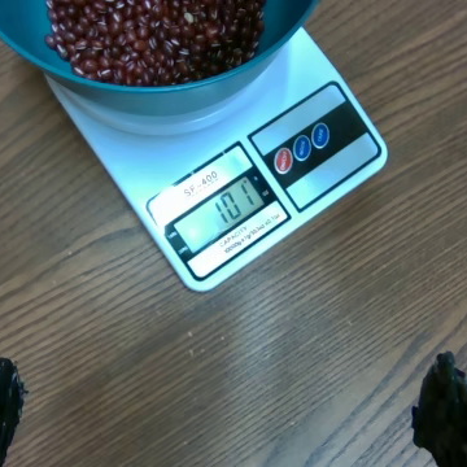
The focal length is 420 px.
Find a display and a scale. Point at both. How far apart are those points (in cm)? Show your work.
Display: pixel (215, 218), depth: about 24.6 cm
Scale: pixel (230, 170), depth: about 24.9 cm
Difference across the image: about 3.0 cm
Depth difference = 24.9 - 24.6 = 0.3 cm
Straight-line distance = sqrt(difference across the image^2 + depth difference^2) = sqrt(3.0^2 + 0.3^2) = 3.0 cm
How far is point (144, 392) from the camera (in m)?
0.245
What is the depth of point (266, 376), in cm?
25.2
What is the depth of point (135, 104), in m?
0.195
